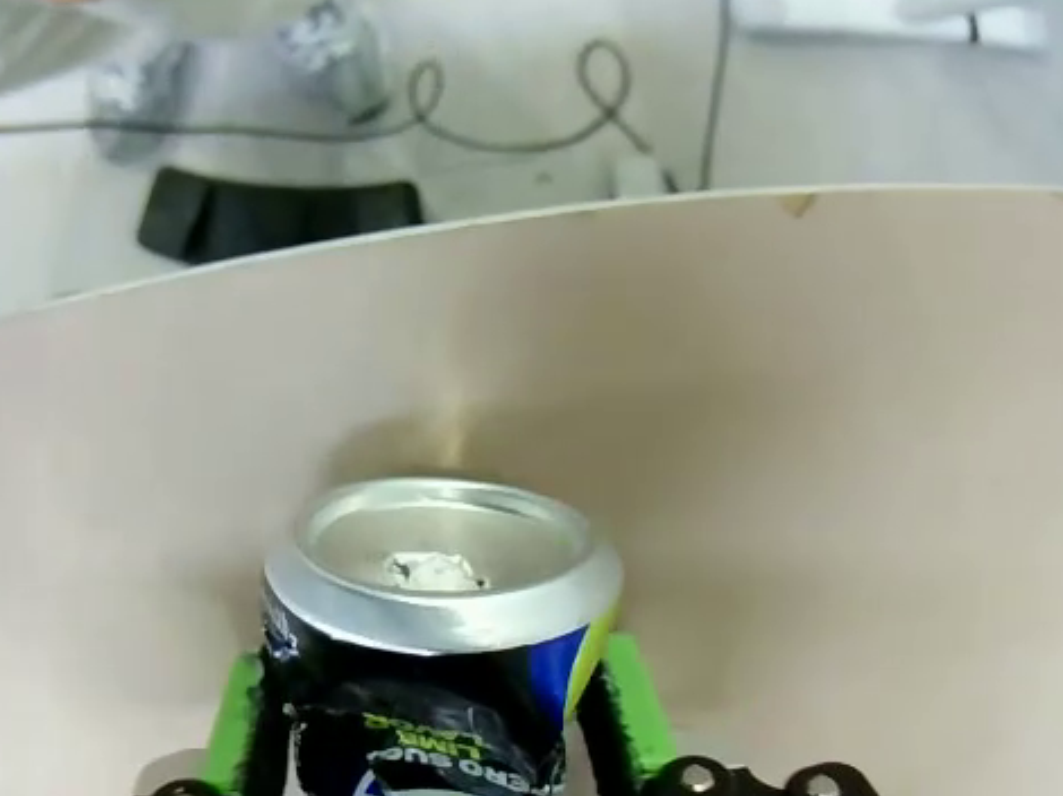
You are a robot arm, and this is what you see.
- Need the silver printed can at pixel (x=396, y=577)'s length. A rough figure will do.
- 5 cm.
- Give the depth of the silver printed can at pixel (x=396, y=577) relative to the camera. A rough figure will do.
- 11 cm.
